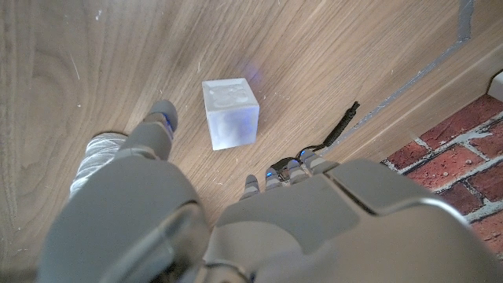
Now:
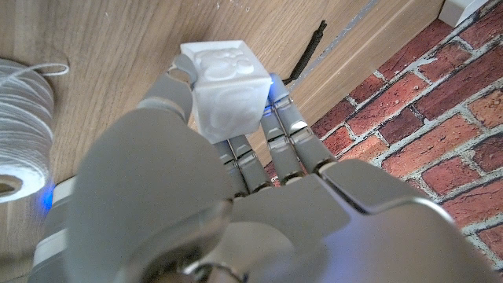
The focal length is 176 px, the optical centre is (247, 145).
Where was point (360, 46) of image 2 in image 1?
[396, 119]
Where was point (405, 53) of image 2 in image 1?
[452, 123]
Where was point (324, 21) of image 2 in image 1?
[357, 102]
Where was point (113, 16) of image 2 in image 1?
[189, 107]
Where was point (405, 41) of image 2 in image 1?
[450, 113]
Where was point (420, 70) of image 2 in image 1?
[471, 143]
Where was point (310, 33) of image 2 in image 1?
[343, 111]
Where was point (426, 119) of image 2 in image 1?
[486, 200]
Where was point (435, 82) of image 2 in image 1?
[493, 159]
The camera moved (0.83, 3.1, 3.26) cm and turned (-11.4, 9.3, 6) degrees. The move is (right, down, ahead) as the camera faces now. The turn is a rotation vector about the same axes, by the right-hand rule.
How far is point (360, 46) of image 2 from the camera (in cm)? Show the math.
Same point in image 1: (396, 119)
Lens distortion: small, but non-square pixels can throw off triangulation
Depth by eye ≈ 37.1 cm
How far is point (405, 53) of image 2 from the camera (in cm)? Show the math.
Same point in image 1: (452, 123)
Lens distortion: small, but non-square pixels can throw off triangulation
Depth by eye ≈ 47.0 cm
